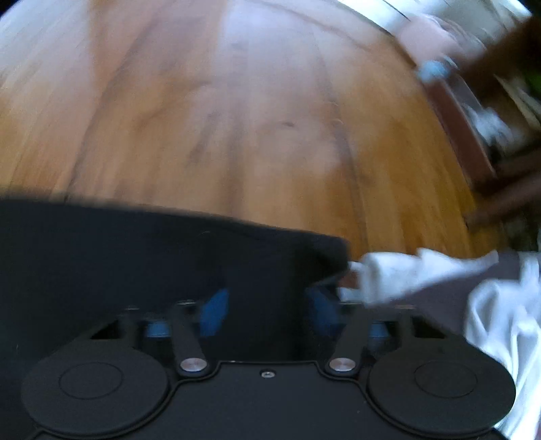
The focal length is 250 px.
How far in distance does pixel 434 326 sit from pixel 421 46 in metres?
1.013

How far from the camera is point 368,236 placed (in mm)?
288

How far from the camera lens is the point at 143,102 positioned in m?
0.226

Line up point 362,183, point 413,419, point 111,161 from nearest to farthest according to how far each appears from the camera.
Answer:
point 413,419 → point 111,161 → point 362,183

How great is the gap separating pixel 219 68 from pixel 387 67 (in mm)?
563

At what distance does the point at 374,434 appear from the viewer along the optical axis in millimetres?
35

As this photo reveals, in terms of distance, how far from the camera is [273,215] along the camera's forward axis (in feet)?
0.796

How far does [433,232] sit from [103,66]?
0.550 metres

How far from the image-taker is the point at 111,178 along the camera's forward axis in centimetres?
19.1

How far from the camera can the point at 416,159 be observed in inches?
16.35

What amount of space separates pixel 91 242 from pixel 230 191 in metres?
0.134

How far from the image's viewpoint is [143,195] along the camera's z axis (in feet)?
0.654

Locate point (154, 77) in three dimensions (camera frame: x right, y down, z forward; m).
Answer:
(-0.136, -0.183, 0.242)

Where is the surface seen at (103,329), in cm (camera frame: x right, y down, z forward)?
(-5.7, 3.5, 7.0)

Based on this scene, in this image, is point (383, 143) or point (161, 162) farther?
point (383, 143)

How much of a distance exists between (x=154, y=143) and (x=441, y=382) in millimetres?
262

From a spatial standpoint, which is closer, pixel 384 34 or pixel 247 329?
pixel 247 329

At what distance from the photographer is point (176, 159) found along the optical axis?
0.222 m

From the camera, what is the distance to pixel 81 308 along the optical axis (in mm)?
120

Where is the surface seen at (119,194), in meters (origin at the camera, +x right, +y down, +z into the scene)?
(-0.127, -0.031, 0.191)

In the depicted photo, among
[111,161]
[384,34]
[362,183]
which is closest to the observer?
[111,161]

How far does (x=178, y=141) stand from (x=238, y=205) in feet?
0.292
